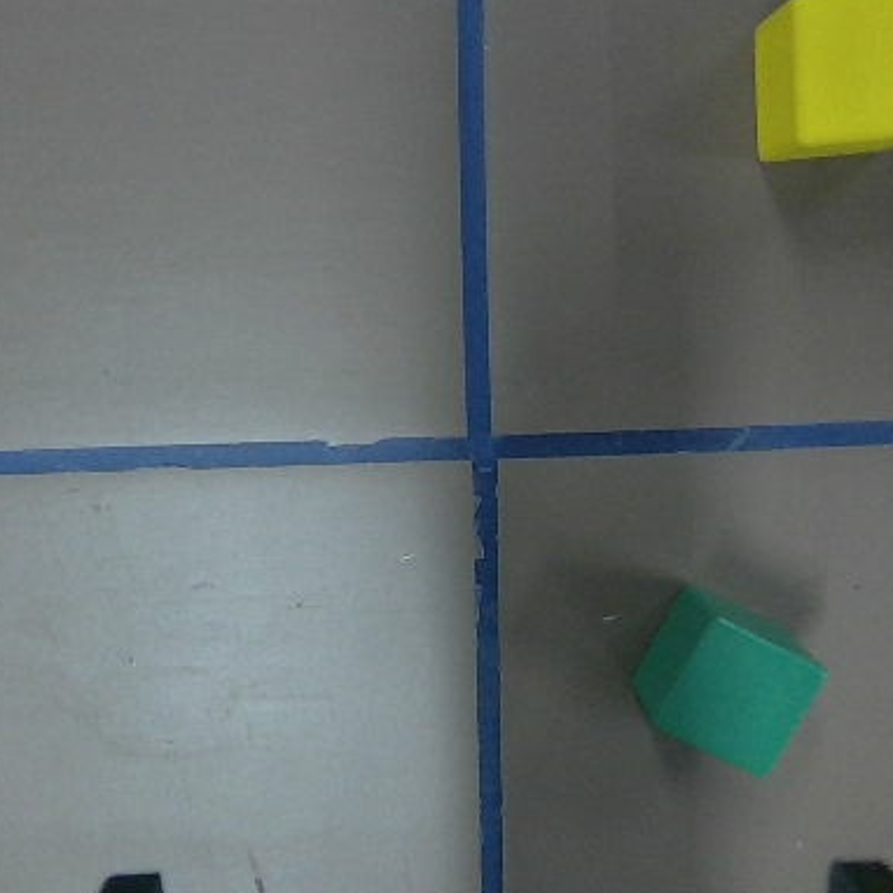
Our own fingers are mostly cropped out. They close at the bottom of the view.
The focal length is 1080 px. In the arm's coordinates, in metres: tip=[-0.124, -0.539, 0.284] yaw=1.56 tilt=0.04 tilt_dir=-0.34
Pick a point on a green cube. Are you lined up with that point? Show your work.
Green cube: pixel (728, 683)
Spot straight below the gripper: (446, 537)
Error right in the image ≈ 0.104 m
Error up in the image ≈ -0.050 m
Image right, in the arm's axes = (cos(yaw), sin(yaw)) = (cos(1.56), sin(1.56)) = (0.011, 1.000)
Image up, in the arm's axes = (-sin(yaw), cos(yaw)) = (-1.000, 0.011)
Move = error right × image right + error up × image up = 0.104 × (0.011, 1.000) + (-0.050) × (-1.000, 0.011) = (0.051, 0.103) m
Goal = tip + move = (-0.124, -0.539) + (0.051, 0.103) = (-0.073, -0.436) m
Distance to move = √(0.051² + 0.103²) = 0.115 m
Lined up (within 0.02 m)? 0.115 ≥ 0.02, so no
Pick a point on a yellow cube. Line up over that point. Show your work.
Yellow cube: pixel (852, 54)
Spot straight below the gripper: (446, 537)
Error right in the image ≈ 0.138 m
Error up in the image ≈ 0.172 m
Image right, in the arm's axes = (cos(yaw), sin(yaw)) = (cos(1.56), sin(1.56)) = (0.011, 1.000)
Image up, in the arm's axes = (-sin(yaw), cos(yaw)) = (-1.000, 0.011)
Move = error right × image right + error up × image up = 0.138 × (0.011, 1.000) + 0.172 × (-1.000, 0.011) = (-0.170, 0.140) m
Goal = tip + move = (-0.124, -0.539) + (-0.170, 0.140) = (-0.294, -0.399) m
Distance to move = √((-0.170)² + 0.140²) = 0.220 m
Lined up already (within 0.02 m)? 0.220 ≥ 0.02, so no
